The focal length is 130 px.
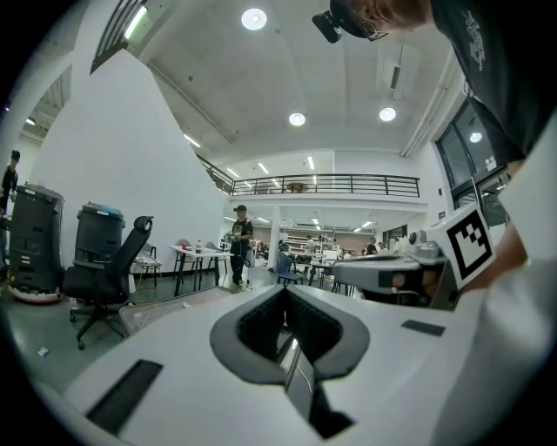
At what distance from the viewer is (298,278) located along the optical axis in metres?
2.24

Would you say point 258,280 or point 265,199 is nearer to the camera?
point 258,280

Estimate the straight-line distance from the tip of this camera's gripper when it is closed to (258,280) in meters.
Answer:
3.51

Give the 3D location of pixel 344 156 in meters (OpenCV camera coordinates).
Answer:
(2.652, -2.754, 4.839)

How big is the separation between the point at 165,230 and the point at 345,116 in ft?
22.03

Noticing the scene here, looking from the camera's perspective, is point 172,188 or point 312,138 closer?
point 172,188

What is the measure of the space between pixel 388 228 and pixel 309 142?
651.7 cm

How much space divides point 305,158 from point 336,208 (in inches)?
143.72

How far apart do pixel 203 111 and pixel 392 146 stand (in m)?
8.11

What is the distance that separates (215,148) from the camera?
6.64 m

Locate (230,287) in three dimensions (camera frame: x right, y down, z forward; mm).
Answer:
(-1040, 1340, 2459)

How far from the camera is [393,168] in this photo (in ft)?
13.21

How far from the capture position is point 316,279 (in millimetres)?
3630

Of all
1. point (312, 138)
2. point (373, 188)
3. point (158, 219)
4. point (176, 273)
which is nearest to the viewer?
point (158, 219)

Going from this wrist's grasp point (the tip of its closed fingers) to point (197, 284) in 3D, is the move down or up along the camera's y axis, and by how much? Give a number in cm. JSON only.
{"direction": "down", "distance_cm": 115.0}

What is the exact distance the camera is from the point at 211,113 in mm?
4496

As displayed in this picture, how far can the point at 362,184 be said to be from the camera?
421.3 centimetres

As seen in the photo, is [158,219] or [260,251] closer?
[158,219]

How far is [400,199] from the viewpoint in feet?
10.98

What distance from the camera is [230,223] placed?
7.58 meters

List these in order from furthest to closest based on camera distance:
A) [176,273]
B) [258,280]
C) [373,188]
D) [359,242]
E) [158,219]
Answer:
[359,242], [373,188], [258,280], [176,273], [158,219]

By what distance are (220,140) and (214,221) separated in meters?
5.44

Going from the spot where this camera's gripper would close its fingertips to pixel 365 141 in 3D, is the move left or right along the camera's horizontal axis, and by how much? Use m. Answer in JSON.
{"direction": "right", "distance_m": 3.426}

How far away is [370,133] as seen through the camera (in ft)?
13.78

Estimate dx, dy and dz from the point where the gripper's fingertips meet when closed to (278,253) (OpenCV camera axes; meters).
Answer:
(-0.039, 0.531, 2.341)

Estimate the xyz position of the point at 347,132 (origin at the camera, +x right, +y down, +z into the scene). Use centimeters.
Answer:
(277.8, -371.1, 448.3)

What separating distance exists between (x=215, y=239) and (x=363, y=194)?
182.14 inches
